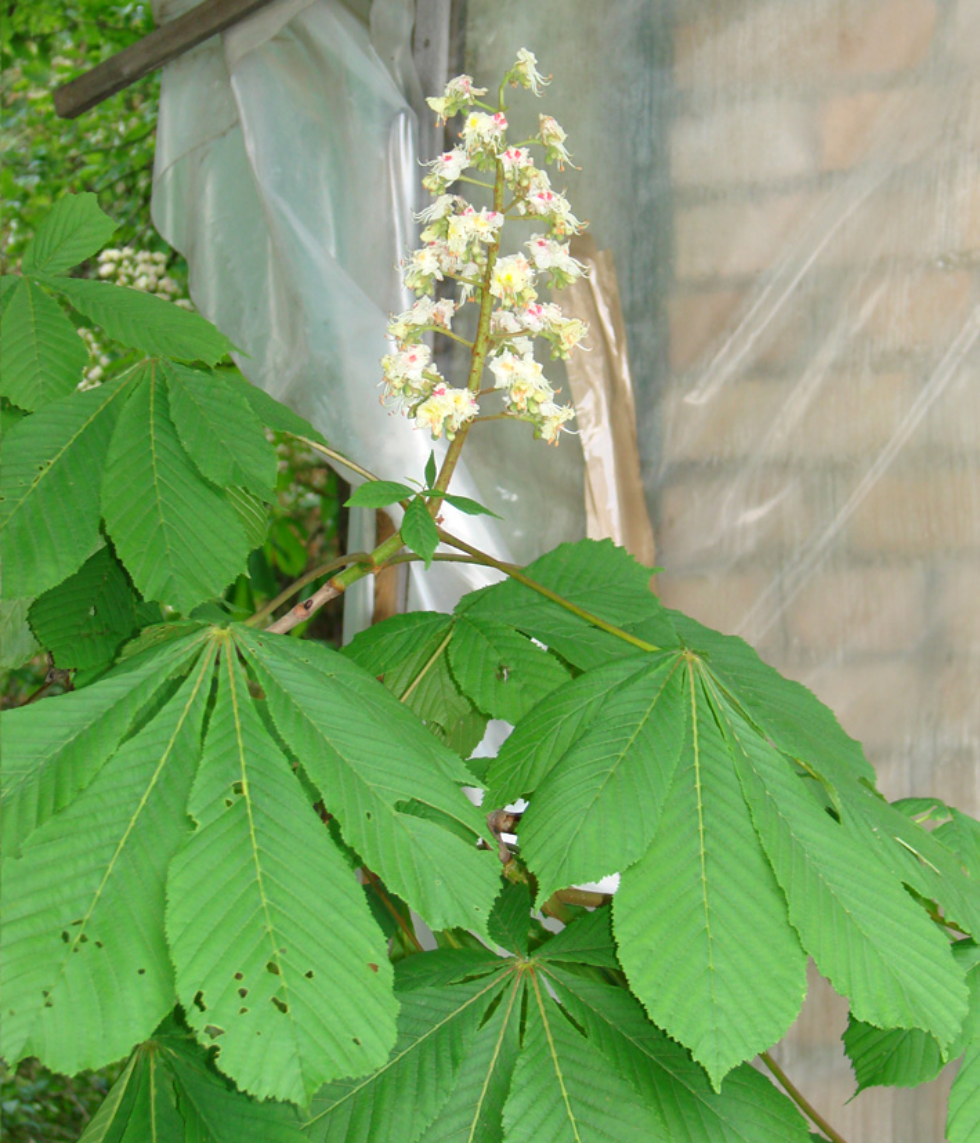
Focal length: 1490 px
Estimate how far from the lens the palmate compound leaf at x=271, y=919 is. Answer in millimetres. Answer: Somewhere near 572mm.
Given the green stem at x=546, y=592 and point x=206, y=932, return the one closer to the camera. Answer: Point x=206, y=932 is in front.
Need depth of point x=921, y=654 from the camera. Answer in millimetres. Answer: That's 1122mm.
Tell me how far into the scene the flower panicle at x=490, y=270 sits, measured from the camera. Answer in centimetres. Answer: It's about 78.8cm away.
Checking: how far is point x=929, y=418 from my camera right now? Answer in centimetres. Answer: Looks like 111.5cm.
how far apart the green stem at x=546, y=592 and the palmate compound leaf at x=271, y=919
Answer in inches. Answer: It's about 10.0in.
